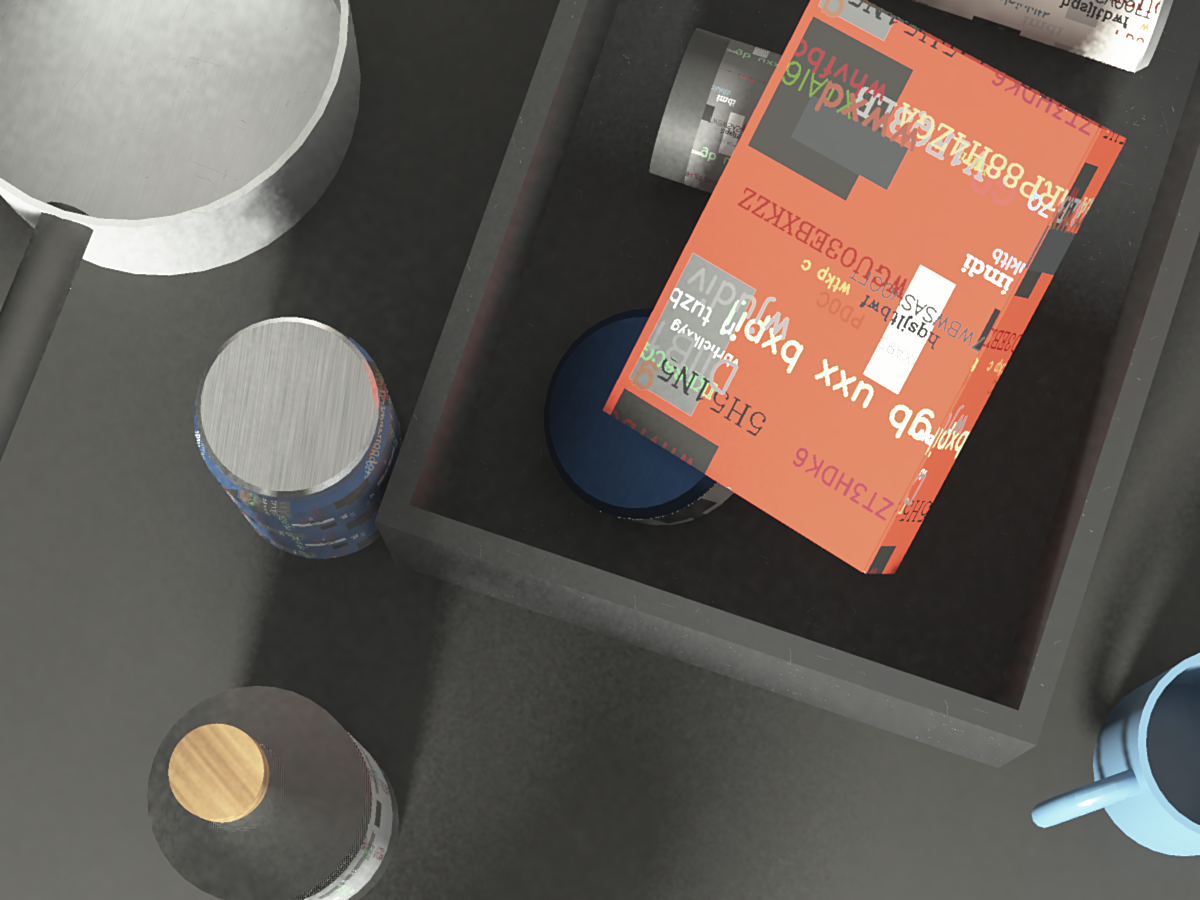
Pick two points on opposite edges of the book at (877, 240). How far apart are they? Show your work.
Real size ≈ 18.7 cm
Edge pixels: (742, 496), (974, 58)
Size in pixels = sqrt((974 - 742)^2 + (496 - 58)^2) = 496 px
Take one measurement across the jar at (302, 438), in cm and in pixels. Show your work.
Real size ≈ 7.2 cm
Edge pixels: (228, 494), (382, 379)
Size in pixels = sqrt((382 - 228)^2 + (494 - 379)^2) = 192 px
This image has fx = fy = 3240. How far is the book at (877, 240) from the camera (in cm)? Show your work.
Depth = focal length * real size / size in pixels = 3240 * 18.7 / 496 = 122.2 cm
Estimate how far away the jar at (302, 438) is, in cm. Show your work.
Depth = focal length * real size / size in pixels = 3240 * 7.2 / 192 = 121.5 cm
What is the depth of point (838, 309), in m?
1.221
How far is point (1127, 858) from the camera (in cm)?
131.0
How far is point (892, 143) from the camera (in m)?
1.214
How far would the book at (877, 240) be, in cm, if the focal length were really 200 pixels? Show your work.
Depth = focal length * real size / size in pixels = 200 * 18.7 / 496 = 7.5 cm
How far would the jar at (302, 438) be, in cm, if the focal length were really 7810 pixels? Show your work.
Depth = focal length * real size / size in pixels = 7810 * 7.2 / 192 = 292.9 cm
